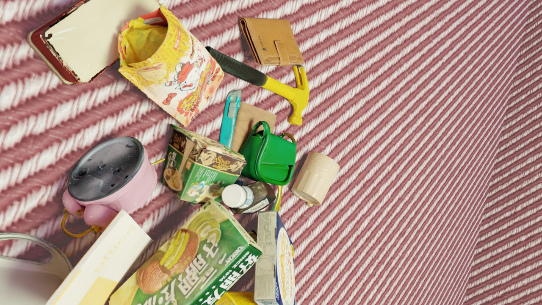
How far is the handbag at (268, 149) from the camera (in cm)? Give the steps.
Edges: (266, 121), (266, 183)
True size ~ 12.7 cm
Size in the image = 183 - 121 = 62 px
Focal length ~ 390 px
Depth = focal length * true size / size in the image = 390 * 12.7 / 62 = 79.9 cm
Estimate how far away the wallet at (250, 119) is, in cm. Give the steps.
Edges: (250, 105), (238, 152)
True size ~ 10.2 cm
Size in the image = sqrt((250 - 238)**2 + (152 - 105)**2) = 49 px
Depth = focal length * true size / size in the image = 390 * 10.2 / 49 = 81.2 cm
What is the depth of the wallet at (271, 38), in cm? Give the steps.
Edges: (239, 19), (303, 62)
True size ~ 15.8 cm
Size in the image = sqrt((303 - 239)**2 + (62 - 19)**2) = 77 px
Depth = focal length * true size / size in the image = 390 * 15.8 / 77 = 80.0 cm
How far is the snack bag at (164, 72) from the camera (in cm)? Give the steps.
Edges: (124, 25), (210, 97)
True size ~ 17.2 cm
Size in the image = sqrt((210 - 124)**2 + (97 - 25)**2) = 112 px
Depth = focal length * true size / size in the image = 390 * 17.2 / 112 = 59.9 cm
